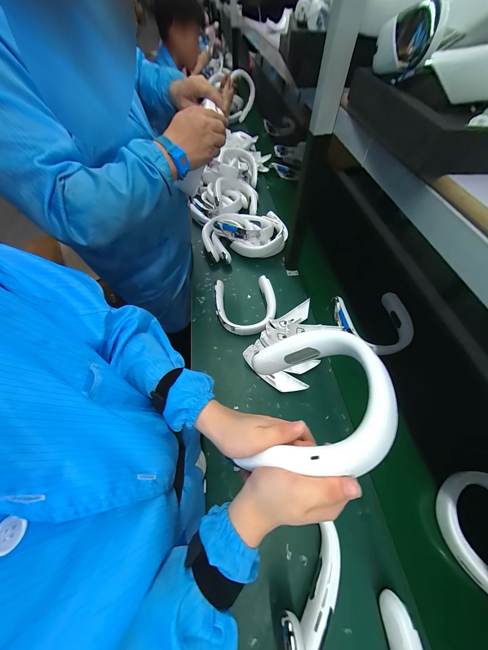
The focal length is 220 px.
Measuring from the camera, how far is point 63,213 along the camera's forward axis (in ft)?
1.117

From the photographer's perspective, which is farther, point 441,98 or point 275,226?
point 275,226

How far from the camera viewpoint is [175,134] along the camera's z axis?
0.424 m

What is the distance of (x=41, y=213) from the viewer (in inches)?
13.40

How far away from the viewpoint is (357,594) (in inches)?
15.16

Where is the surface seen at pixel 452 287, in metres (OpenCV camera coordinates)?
(1.136, -0.203, 1.177)

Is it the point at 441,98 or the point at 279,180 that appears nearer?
the point at 441,98

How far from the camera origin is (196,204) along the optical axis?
93.6 cm

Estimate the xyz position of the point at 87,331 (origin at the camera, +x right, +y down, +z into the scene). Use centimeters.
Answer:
(-18.5, 0.8, 25.5)

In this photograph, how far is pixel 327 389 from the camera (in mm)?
577

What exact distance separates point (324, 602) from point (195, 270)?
868 millimetres

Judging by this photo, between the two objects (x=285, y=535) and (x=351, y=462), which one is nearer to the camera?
(x=351, y=462)

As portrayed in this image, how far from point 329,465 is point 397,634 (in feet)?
1.323

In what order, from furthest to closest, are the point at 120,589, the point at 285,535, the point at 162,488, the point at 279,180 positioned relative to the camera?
the point at 279,180 → the point at 285,535 → the point at 162,488 → the point at 120,589

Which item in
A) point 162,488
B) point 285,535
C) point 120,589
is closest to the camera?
point 120,589

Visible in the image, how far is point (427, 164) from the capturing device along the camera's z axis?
0.245 meters

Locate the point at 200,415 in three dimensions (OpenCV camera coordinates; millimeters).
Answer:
(-53, 109, 258)

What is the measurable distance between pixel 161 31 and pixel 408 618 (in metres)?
2.180

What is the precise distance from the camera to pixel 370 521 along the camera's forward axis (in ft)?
1.406

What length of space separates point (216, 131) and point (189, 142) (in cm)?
6.6

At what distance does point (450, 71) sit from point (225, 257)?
0.623 meters

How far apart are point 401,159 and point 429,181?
0.189 ft

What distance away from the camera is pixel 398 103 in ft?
0.851
